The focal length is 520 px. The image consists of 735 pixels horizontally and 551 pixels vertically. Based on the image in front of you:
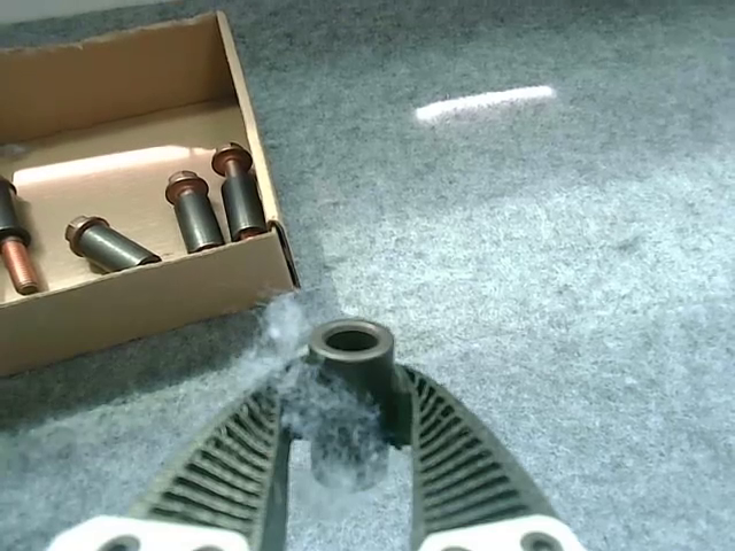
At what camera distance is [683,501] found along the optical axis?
0.191 m

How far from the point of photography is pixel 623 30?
34.4cm

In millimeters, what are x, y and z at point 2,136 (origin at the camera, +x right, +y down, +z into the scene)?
(-210, -78, 287)

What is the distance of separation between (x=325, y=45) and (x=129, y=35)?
121 mm

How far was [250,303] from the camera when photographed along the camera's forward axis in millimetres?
235

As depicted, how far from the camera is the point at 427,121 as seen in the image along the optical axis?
30.1cm

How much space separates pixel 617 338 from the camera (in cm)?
22.6

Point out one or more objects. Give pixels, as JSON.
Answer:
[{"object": "dark grey cylindrical metal sleeve", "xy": [350, 346]}]

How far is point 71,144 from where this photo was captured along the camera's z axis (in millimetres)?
294

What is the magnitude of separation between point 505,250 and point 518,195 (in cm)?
3.7

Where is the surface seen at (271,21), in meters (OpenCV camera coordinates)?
(-0.075, -0.175, 0.357)

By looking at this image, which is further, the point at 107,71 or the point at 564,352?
the point at 107,71

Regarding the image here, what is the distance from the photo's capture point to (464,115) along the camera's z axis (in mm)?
303

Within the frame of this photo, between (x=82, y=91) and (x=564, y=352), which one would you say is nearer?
(x=564, y=352)

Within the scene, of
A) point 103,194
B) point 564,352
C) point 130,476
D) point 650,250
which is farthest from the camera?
point 103,194

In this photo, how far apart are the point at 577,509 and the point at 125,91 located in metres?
0.303

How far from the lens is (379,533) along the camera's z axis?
0.187 m

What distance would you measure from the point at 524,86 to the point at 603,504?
0.770 ft
